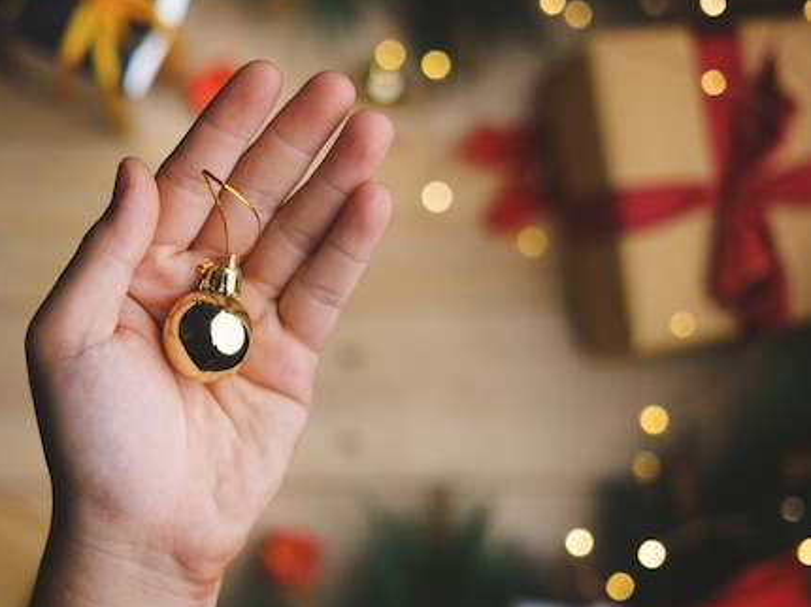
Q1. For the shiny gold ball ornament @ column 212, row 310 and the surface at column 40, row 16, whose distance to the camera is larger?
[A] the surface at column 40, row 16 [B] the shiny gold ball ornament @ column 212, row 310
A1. A

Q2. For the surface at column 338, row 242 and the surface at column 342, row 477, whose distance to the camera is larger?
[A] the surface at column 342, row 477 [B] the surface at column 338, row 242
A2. A

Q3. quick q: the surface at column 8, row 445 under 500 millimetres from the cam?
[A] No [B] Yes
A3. A

